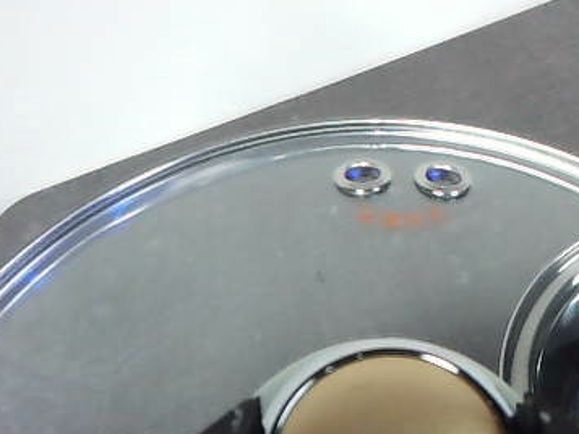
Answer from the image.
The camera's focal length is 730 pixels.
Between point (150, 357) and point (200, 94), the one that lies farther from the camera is point (200, 94).
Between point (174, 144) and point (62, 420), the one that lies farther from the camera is point (174, 144).
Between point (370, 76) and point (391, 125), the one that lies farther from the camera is point (370, 76).
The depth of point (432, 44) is 849 mm.
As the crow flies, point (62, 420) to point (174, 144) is 357 mm.
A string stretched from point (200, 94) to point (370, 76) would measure 195 mm.
